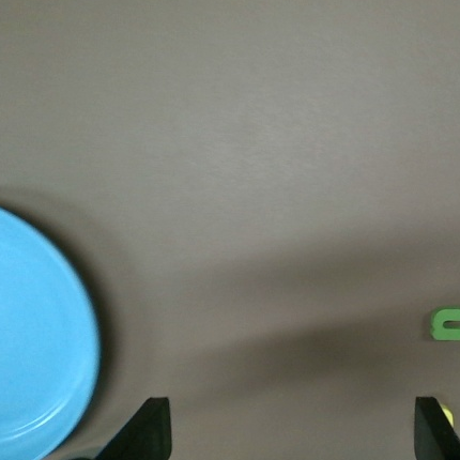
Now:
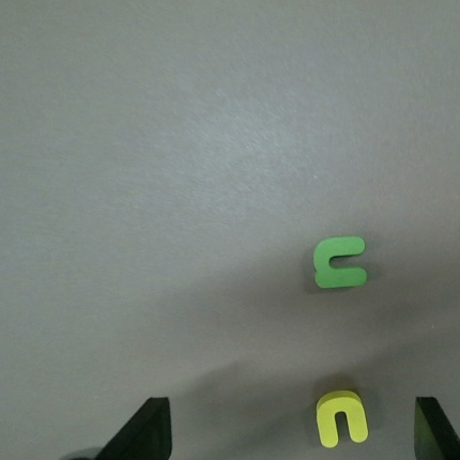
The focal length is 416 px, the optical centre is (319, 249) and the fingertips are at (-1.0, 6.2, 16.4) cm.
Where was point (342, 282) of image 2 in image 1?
[449, 337]
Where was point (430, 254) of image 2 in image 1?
out of view
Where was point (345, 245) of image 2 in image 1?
[454, 314]
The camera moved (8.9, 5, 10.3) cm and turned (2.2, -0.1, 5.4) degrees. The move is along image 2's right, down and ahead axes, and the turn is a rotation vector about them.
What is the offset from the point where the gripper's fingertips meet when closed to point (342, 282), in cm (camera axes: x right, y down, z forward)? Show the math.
Same point in image 1: (449, 337)
Lens distortion: small
Corrected for the turn = (449, 337) rotated by (-2.2, 0.1, -5.4) degrees = (459, 341)
Shift in x = 459 - 342 = 117 px
Pixels from centre = 459 - 319 = 140 px
Depth = (focal length · move right - pixels from centre · move ahead) / shift = (416 · 8.9 - 140 · 10.3) / 117 = (3702.4 - 1442) / 117 = 2260.4 / 117 = 19.3 cm
Right of the camera = (x - centre x) · depth / focal length = (342 - 319) · 19.3 / 416 = 1.1 cm
Down from the camera = (y - centre y) · depth / focal length = (282 - 249) · 19.3 / 416 = 1.5 cm
Offset = (right, down, depth) - fingertips = (1.1, 1.5, 19.3) - (-1.0, 6.2, 16.4) = (2.1, -4.7, 2.9) cm
Is that point where the fingertips would close? no
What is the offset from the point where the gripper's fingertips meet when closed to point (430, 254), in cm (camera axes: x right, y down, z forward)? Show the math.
Same point in image 1: out of view, so can't triangulate
Depth by eye ≈ 19.9 cm
Right of the camera = (x - centre x) · depth / focal length = (430 - 319) · 19.9 / 416 = 5.3 cm
Down from the camera = (y - centre y) · depth / focal length = (254 - 249) · 19.9 / 416 = 0.2 cm
Offset = (right, down, depth) - fingertips = (5.3, 0.2, 19.9) - (-1.0, 6.2, 16.4) = (6.3, -6.0, 3.5) cm
Is that point where the fingertips would close? no
